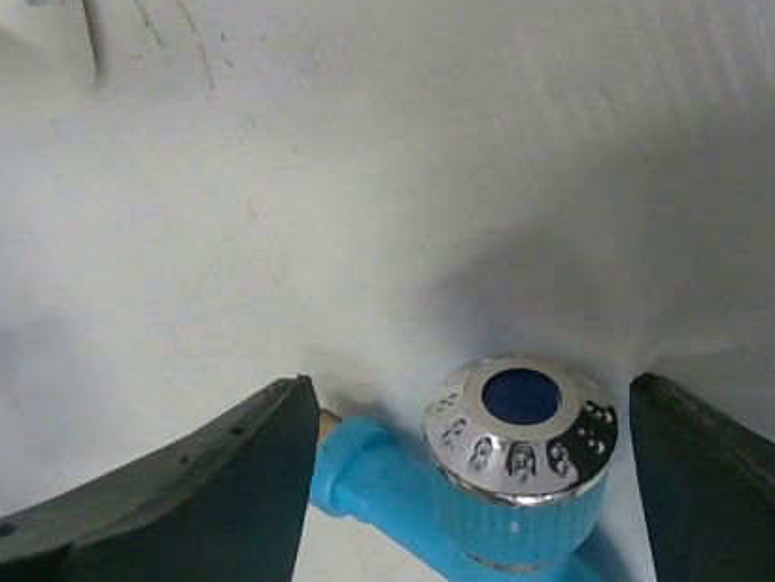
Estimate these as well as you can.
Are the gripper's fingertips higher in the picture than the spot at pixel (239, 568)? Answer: yes
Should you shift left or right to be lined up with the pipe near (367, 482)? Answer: left
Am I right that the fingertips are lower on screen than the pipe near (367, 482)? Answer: no
